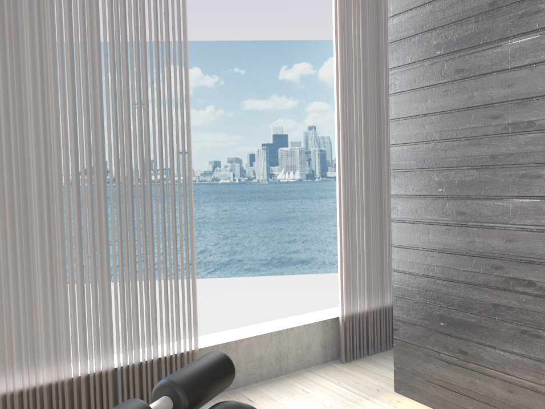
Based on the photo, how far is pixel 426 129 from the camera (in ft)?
7.69

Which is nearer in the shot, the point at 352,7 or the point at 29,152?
the point at 29,152

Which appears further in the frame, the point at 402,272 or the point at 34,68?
the point at 402,272

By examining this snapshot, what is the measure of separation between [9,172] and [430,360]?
6.67 feet

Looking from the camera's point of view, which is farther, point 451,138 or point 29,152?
point 451,138

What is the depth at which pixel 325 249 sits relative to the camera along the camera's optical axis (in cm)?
3214

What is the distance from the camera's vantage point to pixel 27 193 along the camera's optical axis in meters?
2.05

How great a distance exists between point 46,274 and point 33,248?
0.38 ft

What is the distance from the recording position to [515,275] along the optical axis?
201cm

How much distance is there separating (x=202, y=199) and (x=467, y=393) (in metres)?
29.8

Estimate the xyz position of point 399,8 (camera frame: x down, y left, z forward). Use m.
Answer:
(-0.95, -0.62, 2.44)

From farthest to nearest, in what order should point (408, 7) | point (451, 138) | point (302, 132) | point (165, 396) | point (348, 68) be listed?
point (302, 132) → point (348, 68) → point (408, 7) → point (451, 138) → point (165, 396)

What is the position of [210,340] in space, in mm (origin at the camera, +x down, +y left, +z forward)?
(724, 333, 2705)

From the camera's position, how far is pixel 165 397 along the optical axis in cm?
91

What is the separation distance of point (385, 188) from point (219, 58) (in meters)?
29.7

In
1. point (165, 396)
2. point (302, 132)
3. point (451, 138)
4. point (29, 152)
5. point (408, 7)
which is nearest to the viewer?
point (165, 396)

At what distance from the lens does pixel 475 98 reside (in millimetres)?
2124

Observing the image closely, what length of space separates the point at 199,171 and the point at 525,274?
30062 millimetres

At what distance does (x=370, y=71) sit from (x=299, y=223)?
29.0 m

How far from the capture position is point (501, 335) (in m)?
2.08

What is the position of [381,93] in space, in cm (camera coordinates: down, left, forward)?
(-69, -67, 313)

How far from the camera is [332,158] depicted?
31.9m

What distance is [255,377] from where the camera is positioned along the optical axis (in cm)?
276
